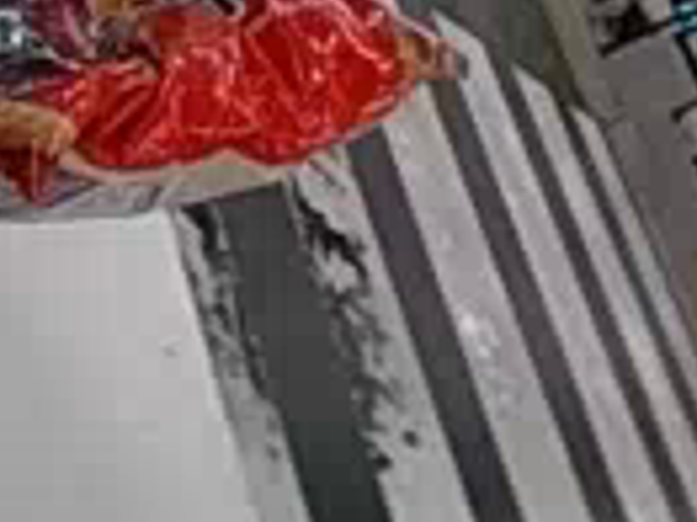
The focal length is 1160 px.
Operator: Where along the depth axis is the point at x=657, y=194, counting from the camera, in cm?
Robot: Estimated at 693.6 centimeters.
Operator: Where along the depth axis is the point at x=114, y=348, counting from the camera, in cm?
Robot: Estimated at 51.2 centimeters.
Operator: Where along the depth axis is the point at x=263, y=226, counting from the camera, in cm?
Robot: Estimated at 238.9 centimeters.
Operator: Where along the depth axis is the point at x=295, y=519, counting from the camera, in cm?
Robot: Estimated at 207.2 centimeters.
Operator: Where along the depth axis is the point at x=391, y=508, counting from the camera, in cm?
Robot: Estimated at 239.8 centimeters.
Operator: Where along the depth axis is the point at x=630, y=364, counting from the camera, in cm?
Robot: Estimated at 468.0 centimeters.
